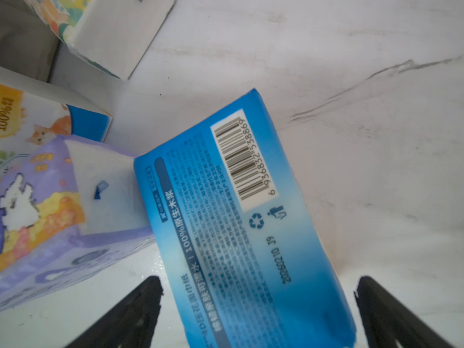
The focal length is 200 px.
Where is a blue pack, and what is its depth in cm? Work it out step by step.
Position in the image: (259, 297)
Edges: (165, 269), (309, 216)
Apparent span = √((309 - 165)² + (269 - 216)²) = 153 px
Actual span ≈ 8.2 cm
Distance from the camera = focal length × actual span / apparent span = 200 × 8.2 / 153 = 10.7 cm
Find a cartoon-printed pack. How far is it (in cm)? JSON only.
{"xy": [61, 221], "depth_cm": 9.6}
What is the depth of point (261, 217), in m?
0.101
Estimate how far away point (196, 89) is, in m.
0.186
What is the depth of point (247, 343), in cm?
9.9
